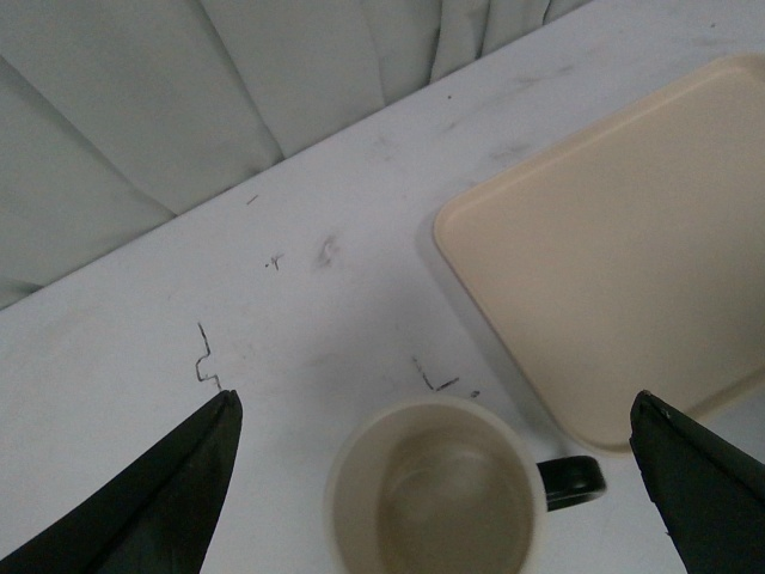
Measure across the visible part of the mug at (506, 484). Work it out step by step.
Real span ≈ 12.3 cm
Endpoints: (326, 484), (604, 484)
Apparent span = 604 - 326 = 278 px
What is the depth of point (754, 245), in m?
0.307
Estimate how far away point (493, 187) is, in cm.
37.5
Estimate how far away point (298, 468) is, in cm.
30.8
